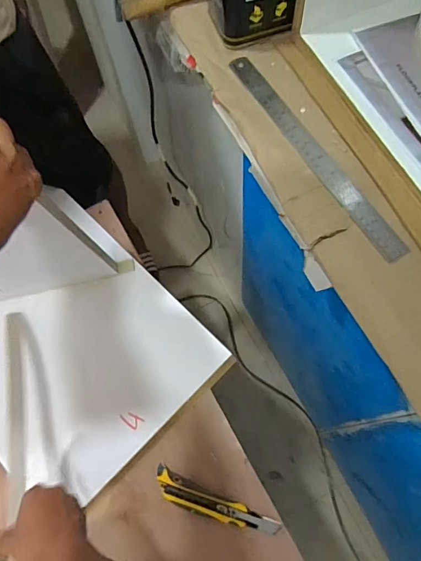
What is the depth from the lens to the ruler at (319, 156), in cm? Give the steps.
Opposite edges: (234, 59), (401, 258)
Physical size across the line of sight ~ 30.7 cm
Size in the image = sqrt((401 - 234)**2 + (258 - 59)**2) = 260 px
Focal length ~ 430 px
Distance from the camera = focal length * physical size / size in the image = 430 * 30.7 / 260 = 50.8 cm
